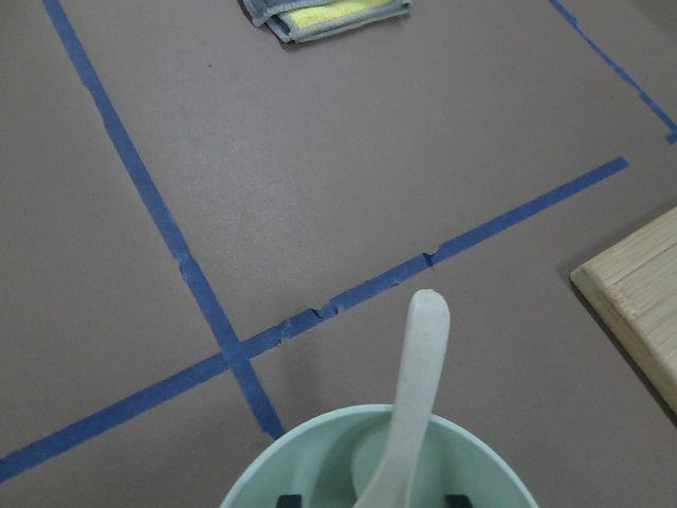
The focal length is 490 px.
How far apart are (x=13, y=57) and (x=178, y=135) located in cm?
11.5

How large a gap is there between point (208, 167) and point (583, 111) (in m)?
0.29

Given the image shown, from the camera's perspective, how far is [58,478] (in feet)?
0.69

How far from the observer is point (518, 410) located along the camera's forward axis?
0.867 ft

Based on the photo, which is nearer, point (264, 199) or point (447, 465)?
point (447, 465)

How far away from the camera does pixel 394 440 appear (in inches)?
7.41

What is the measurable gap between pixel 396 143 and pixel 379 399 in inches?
6.73

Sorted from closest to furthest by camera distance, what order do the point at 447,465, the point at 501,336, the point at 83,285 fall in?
the point at 447,465, the point at 83,285, the point at 501,336

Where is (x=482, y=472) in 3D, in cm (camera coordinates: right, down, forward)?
(5.9, 8.8, 20.2)

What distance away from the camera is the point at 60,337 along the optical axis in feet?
0.77

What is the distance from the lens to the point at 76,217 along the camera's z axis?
0.26m

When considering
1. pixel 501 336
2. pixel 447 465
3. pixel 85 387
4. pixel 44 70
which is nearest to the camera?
pixel 447 465

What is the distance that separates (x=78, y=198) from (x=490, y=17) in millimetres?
352

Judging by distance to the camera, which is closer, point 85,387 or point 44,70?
point 85,387

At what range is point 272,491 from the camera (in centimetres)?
19.1

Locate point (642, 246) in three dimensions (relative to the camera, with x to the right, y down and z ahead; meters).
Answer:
(0.194, -0.007, 0.314)

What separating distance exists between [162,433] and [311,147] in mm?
188

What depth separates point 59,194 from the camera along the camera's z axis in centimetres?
26.8

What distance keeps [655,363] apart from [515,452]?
10.2 centimetres

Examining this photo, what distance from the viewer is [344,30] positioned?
0.37 metres

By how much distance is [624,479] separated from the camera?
258mm

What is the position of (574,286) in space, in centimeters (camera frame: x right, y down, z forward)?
(14.8, 1.8, 30.8)
